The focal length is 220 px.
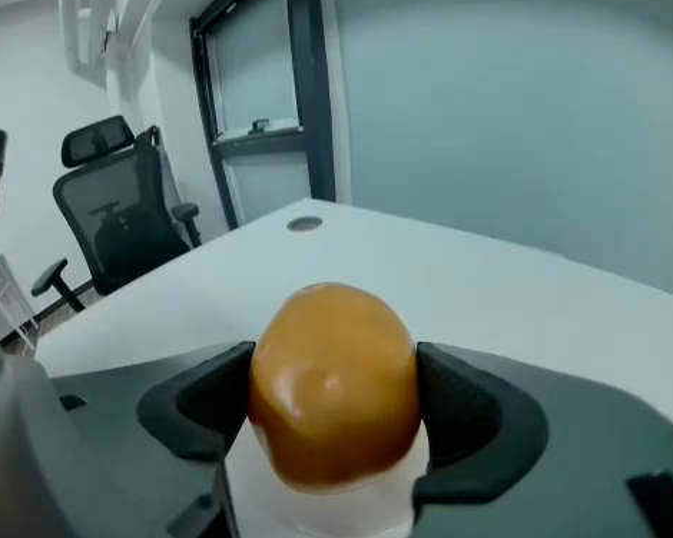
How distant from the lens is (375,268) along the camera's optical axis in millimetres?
291

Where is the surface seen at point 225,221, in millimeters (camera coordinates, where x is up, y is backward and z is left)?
(361, -1566, 878)

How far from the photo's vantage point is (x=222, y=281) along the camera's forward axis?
0.954 feet

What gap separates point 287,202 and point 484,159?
0.991 metres

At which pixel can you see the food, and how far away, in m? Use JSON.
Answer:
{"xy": [335, 369], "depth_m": 0.068}

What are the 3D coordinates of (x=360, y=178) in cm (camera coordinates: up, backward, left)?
(38.8, -86.8, -10.2)

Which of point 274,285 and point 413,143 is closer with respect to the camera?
point 274,285

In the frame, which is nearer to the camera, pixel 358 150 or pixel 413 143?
pixel 413 143

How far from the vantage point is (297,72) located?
616 mm

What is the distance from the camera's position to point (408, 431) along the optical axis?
2.89 inches

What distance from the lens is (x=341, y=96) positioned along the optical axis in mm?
682

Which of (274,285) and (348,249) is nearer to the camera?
(274,285)

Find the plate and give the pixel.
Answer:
[328,518]

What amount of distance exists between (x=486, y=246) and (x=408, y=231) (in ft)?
0.432

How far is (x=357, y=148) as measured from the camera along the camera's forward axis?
79.0 cm

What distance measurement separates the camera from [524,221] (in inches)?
23.13

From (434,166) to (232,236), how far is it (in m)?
0.683

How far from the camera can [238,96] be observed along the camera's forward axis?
951mm

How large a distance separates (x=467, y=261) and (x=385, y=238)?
132 mm
